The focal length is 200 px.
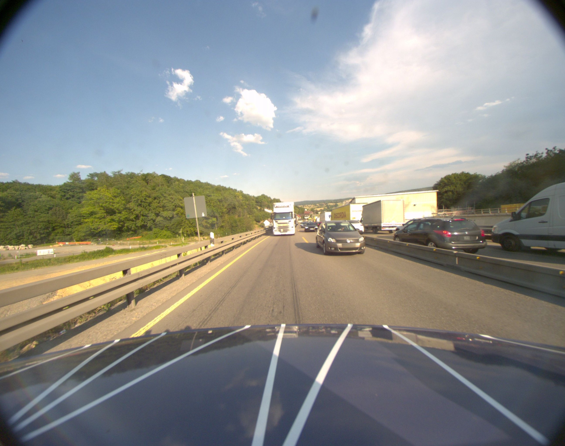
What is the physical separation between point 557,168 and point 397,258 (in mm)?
103525

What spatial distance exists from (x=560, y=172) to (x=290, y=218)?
9906 centimetres

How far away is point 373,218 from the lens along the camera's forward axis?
68.5 ft

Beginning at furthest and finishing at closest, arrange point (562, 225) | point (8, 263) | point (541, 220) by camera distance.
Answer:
point (8, 263), point (541, 220), point (562, 225)

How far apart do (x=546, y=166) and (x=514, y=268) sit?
340 ft

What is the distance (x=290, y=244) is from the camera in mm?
14420

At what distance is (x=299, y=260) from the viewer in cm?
860

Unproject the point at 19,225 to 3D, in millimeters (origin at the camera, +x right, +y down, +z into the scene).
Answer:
(-104026, 181, 78029)

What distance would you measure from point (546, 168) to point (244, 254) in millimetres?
106277

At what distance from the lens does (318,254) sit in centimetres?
998

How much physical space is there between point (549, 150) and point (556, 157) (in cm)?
579

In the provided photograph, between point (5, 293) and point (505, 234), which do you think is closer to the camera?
point (505, 234)

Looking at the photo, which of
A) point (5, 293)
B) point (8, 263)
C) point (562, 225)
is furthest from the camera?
point (8, 263)

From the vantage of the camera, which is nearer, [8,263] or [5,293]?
[5,293]

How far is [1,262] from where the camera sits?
54123 millimetres

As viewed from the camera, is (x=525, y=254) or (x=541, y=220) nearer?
(x=541, y=220)

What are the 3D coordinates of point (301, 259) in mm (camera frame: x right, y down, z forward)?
(791, 1519, 8869)

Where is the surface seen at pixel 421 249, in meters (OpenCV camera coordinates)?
(5.16, 0.91, 7.43)

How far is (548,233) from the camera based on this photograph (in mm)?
7000

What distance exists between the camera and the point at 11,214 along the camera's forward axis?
255 feet

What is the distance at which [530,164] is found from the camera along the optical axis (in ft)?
228

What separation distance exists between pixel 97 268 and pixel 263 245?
43671 mm

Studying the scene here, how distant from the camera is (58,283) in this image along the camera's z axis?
30913 mm
